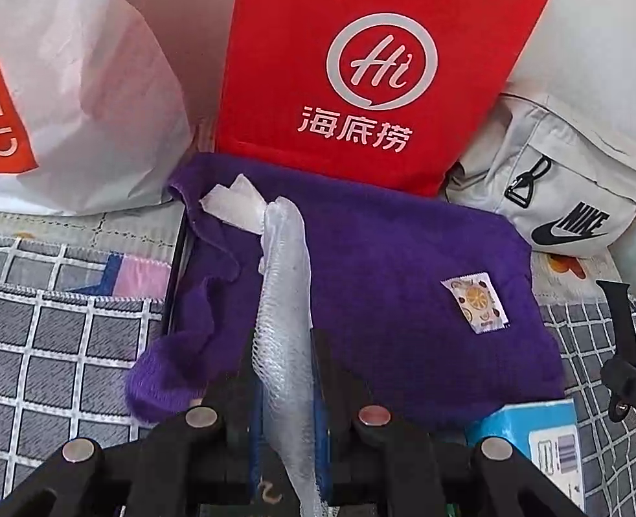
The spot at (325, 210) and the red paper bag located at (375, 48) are 15.4 cm apart.
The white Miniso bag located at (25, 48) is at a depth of 14.0 cm.
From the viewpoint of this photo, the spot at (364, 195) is 36.3 cm away.
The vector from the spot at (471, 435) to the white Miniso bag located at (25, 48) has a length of 39.2 cm.
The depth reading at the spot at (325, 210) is 36.2 cm.
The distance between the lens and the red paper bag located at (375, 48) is 25.6 cm.
